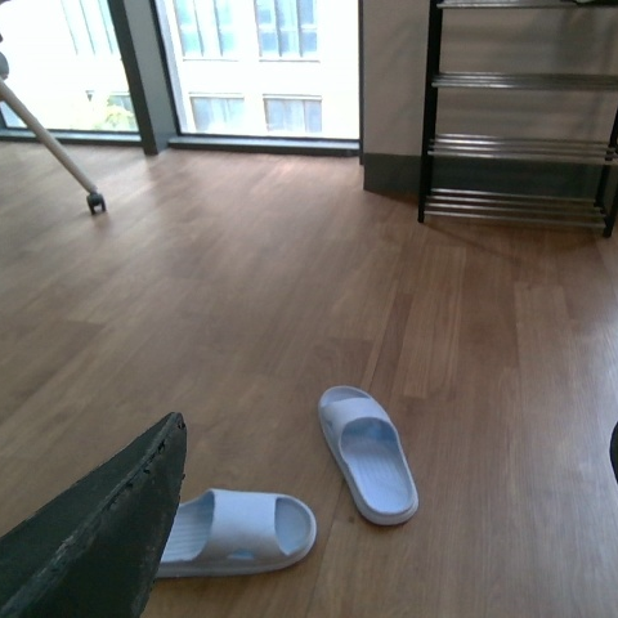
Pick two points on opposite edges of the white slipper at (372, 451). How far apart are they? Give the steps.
Actual span ≈ 9.2 cm
Endpoints: (340, 467), (398, 440)
Apparent span = √((398 - 340)² + (467 - 440)²) = 64 px
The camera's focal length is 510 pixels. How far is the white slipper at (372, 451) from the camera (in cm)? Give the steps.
Depth = focal length · actual span / apparent span = 510 · 9.2 / 64 = 73.3 cm
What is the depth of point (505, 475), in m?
0.700
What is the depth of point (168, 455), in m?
0.088
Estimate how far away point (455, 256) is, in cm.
126.4
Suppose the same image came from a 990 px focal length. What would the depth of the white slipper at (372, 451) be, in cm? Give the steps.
Depth = focal length · actual span / apparent span = 990 · 9.2 / 64 = 142.3 cm
